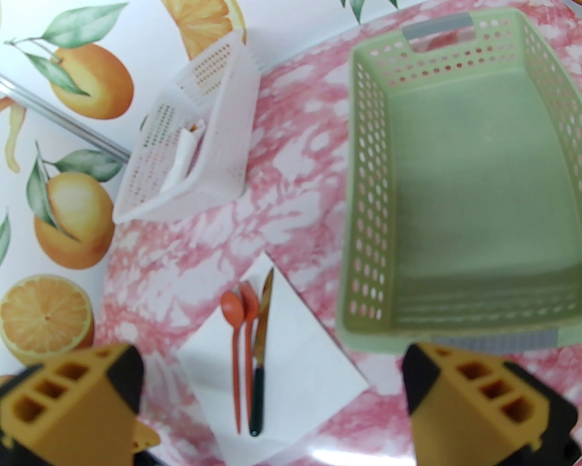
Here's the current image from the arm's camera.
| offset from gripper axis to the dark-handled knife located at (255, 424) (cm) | 2 left; 23 down |
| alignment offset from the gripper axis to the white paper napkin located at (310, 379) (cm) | 3 right; 17 down |
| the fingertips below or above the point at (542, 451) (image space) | above |
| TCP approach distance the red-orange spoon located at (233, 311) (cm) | 19 |
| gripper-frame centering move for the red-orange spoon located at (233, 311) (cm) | 5 left; 16 down |
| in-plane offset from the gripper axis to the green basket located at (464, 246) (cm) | 16 right; 3 down |
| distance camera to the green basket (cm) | 22 |
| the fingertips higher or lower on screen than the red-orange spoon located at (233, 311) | lower |
